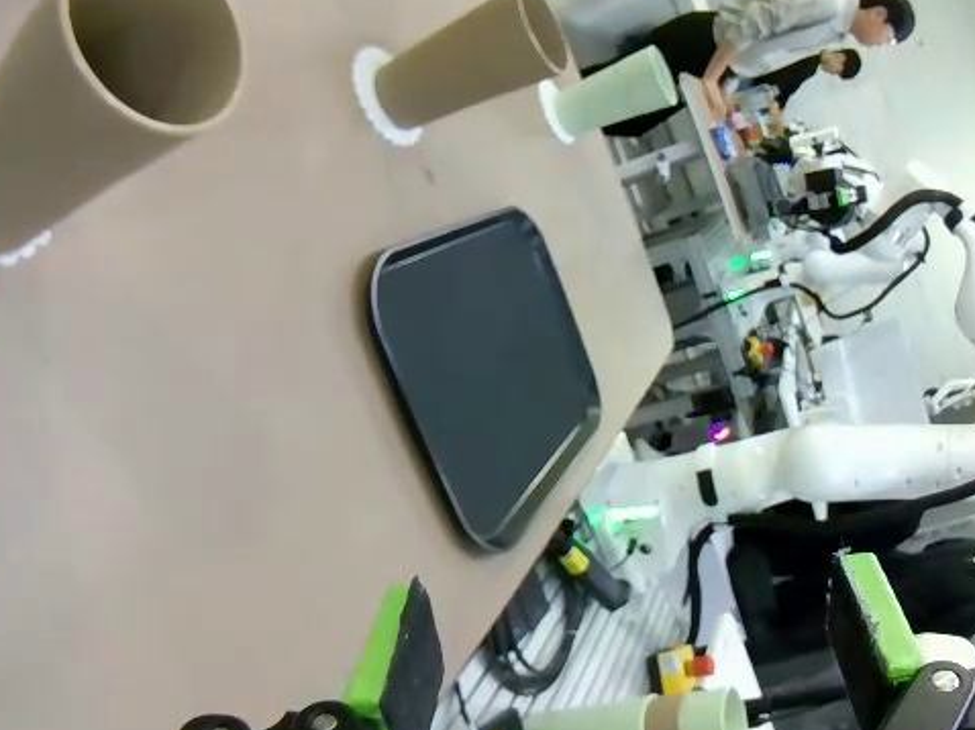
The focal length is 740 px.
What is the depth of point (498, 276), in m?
0.731
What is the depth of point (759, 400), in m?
2.569
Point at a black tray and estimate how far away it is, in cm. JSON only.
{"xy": [474, 323], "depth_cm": 66.9}
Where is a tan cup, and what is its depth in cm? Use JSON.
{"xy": [504, 47], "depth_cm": 56.2}
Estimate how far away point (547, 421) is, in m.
0.743
